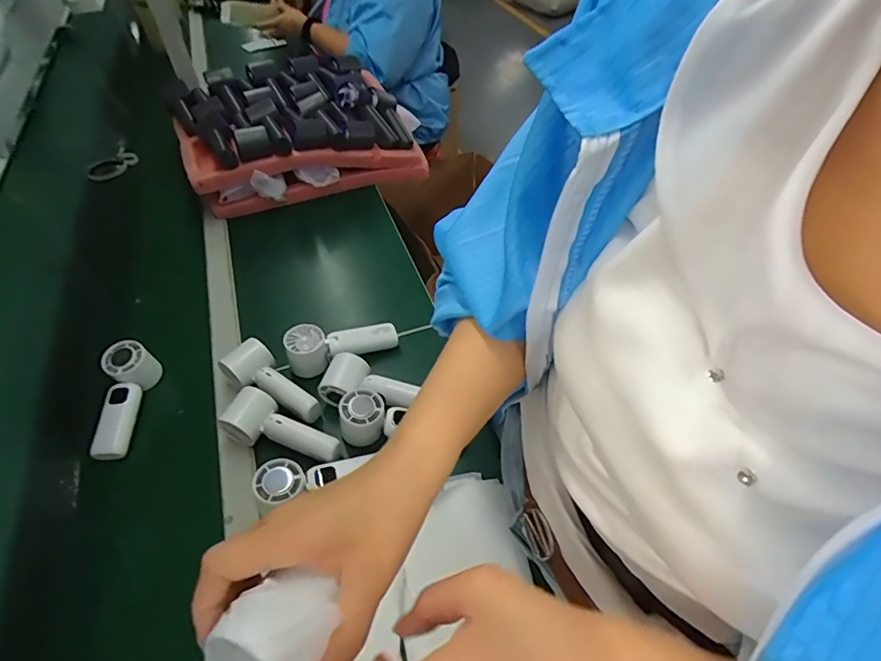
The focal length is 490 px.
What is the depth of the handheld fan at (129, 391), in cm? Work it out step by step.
Opposite edges: (133, 339), (119, 459)
True span ≈ 15.9 cm
Span in pixels = √((133 − 119)² + (459 − 339)²) = 121 px
Depth = focal length × true span ÷ span in pixels = 490 × 15.9 ÷ 121 = 64.4 cm
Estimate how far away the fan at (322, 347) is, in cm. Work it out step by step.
Opposite edges: (288, 362), (393, 324)
True span ≈ 15.8 cm
Span in pixels = √((393 − 288)² + (362 − 324)²) = 112 px
Depth = focal length × true span ÷ span in pixels = 490 × 15.8 ÷ 112 = 69.1 cm
